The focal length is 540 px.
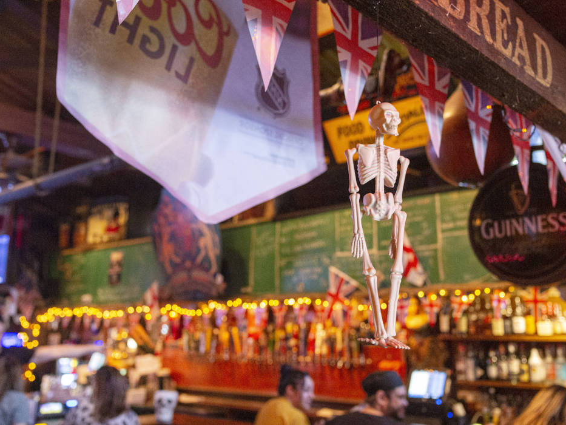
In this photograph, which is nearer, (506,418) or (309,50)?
(309,50)

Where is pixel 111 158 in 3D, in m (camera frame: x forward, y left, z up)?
(6.22, 1.98, 0.62)

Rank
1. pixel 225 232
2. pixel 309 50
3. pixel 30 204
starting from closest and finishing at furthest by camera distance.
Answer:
pixel 309 50 < pixel 225 232 < pixel 30 204

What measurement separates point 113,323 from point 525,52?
8424 mm

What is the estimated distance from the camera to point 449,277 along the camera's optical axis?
5.47 m

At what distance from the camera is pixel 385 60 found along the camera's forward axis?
361 cm

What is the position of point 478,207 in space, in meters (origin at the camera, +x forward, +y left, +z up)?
(3.39, -1.24, 0.03)

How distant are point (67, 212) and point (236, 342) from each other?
5308 millimetres

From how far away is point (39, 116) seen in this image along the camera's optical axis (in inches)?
209

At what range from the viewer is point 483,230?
335 cm

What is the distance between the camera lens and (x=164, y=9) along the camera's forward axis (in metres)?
2.34

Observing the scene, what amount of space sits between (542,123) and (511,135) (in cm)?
44

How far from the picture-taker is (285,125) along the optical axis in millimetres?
2674

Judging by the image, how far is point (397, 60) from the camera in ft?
11.6

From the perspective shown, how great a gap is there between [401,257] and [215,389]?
6721mm

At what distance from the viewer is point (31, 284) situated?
10.3m

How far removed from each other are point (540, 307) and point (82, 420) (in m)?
4.07

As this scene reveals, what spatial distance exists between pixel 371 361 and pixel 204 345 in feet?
8.99

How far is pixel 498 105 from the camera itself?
2933mm

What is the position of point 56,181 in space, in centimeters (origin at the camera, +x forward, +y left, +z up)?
(646, 272, 37)

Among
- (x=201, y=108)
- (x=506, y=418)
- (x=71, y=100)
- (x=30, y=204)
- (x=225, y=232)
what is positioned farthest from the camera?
(x=30, y=204)

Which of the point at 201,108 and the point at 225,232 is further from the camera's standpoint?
the point at 225,232

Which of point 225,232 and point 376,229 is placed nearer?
point 376,229
